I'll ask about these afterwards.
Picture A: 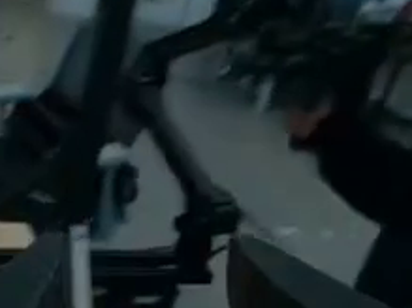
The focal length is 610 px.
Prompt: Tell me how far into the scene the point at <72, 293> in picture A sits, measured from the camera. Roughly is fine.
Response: 86 cm

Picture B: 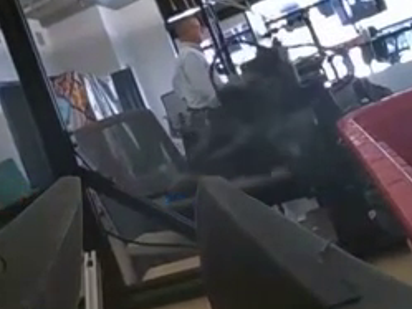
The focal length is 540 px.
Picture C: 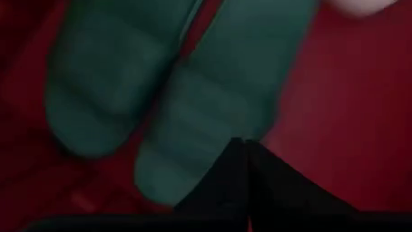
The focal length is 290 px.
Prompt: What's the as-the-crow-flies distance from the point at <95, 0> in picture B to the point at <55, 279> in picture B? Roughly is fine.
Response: 523 cm

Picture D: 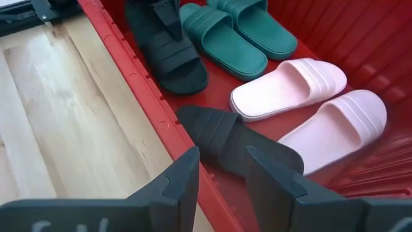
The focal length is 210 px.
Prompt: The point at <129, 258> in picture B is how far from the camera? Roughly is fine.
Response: 91 cm

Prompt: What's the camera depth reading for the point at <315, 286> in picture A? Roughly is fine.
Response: 9 cm

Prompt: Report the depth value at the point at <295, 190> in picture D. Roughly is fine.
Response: 6 cm

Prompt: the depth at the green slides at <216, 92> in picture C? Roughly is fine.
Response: 24 cm

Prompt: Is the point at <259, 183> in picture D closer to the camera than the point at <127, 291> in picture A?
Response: Yep

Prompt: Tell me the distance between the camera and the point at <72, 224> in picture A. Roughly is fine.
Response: 88 cm

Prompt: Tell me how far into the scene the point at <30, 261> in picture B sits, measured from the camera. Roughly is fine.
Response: 7 cm

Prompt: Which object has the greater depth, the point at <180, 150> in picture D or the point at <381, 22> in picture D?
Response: The point at <381, 22> in picture D

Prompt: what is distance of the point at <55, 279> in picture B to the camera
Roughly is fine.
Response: 7 cm

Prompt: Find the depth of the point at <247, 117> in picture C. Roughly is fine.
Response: 24 cm

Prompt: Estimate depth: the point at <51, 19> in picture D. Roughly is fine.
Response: 50 cm

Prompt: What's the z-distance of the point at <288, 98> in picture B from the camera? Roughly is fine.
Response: 73 cm

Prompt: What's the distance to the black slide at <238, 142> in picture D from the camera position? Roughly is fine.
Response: 35 cm

